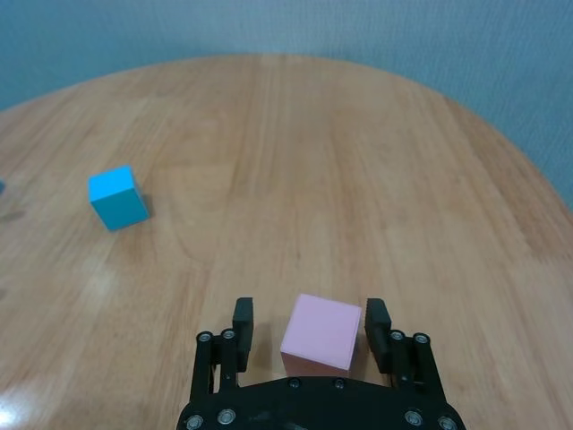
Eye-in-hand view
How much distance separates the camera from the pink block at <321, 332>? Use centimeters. 15.5 centimeters
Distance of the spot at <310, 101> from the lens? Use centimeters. 36.3 centimeters
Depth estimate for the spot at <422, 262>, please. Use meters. 0.212 meters
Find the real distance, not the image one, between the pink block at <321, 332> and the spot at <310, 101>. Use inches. 10.6 inches
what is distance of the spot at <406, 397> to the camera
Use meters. 0.106 meters
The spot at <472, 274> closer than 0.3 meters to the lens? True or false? true
